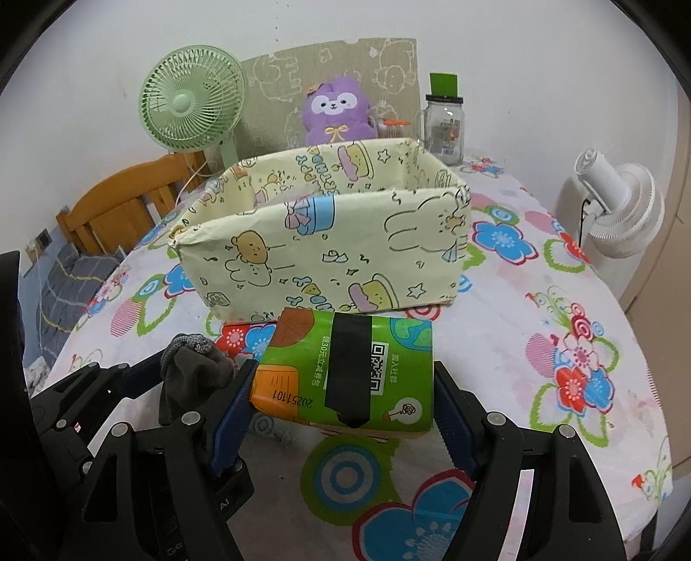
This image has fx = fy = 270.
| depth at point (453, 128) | 387 millimetres |
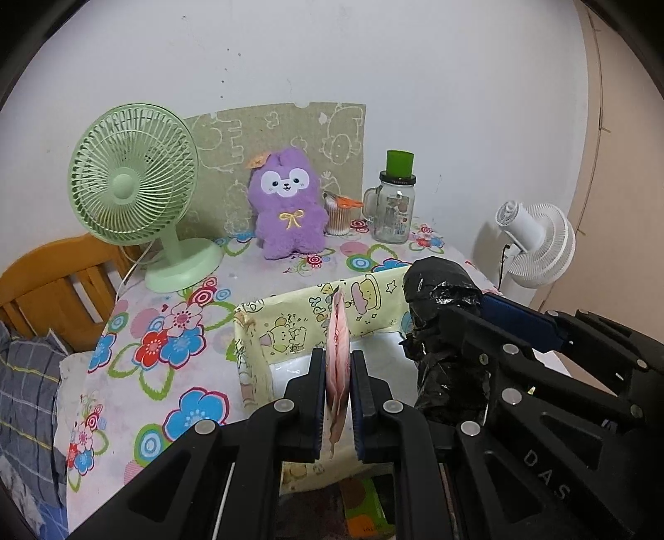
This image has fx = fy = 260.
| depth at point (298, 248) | 468 millimetres |
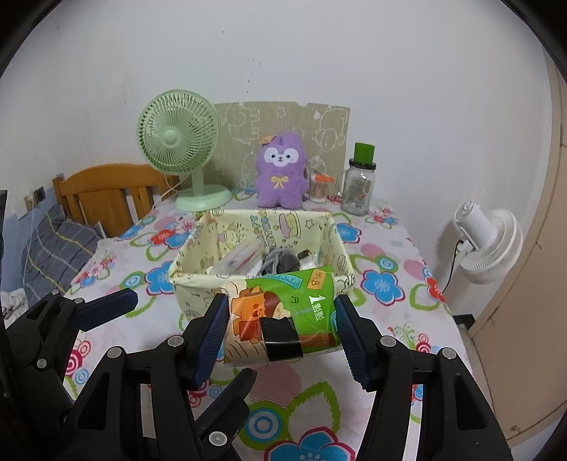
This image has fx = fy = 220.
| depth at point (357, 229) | 495 millimetres |
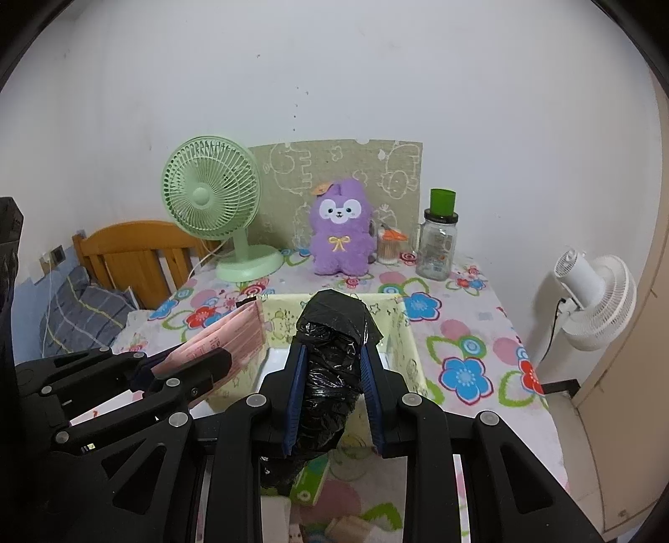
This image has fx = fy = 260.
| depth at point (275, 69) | 451 millimetres |
